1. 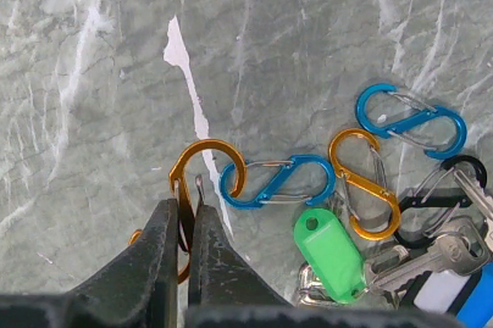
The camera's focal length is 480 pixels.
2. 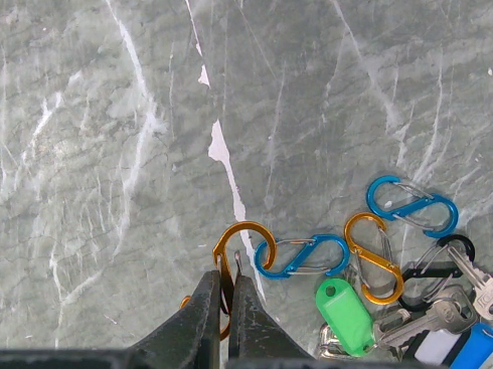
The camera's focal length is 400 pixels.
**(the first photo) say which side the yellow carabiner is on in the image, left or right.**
right

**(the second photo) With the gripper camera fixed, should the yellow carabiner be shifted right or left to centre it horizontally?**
left

